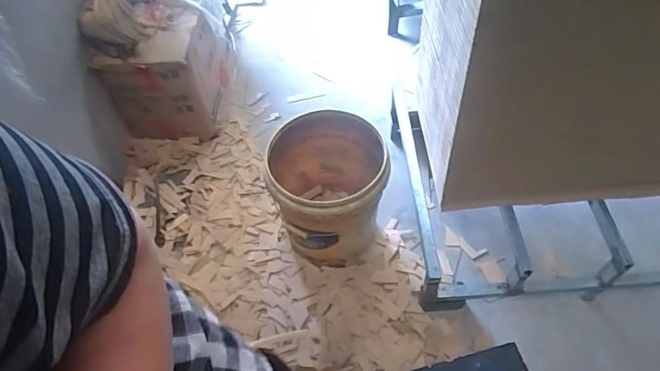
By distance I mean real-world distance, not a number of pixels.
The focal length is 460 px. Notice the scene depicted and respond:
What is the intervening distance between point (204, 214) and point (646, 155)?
124.6 centimetres

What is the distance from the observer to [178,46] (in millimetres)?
1400

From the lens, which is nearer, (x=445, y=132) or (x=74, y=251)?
(x=74, y=251)

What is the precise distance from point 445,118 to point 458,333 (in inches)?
23.47

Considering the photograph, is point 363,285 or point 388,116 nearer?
point 363,285

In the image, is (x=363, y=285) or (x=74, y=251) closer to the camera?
(x=74, y=251)

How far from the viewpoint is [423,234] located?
1.17 m

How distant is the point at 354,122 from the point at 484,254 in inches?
22.39

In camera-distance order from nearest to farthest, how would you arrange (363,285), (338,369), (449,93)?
(449,93), (338,369), (363,285)

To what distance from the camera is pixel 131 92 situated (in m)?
1.49

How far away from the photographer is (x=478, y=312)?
1278 mm

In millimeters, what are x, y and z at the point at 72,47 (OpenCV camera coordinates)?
(-783, -421, 1389)

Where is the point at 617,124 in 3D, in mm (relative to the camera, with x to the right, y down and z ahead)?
(649, -138, 1031)

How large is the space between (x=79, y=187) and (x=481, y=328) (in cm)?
121.6

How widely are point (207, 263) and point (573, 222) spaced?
3.638 ft

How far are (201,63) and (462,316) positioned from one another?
1146 millimetres

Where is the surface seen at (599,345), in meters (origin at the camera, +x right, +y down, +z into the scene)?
(0.714, 0.425, 1.212)

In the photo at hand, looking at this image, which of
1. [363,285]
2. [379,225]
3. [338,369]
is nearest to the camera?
[338,369]

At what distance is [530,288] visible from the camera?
48.14 inches

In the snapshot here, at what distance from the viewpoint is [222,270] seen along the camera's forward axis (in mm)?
1400

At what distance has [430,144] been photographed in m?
1.26

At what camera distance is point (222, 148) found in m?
1.69

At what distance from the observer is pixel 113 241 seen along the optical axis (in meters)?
0.26
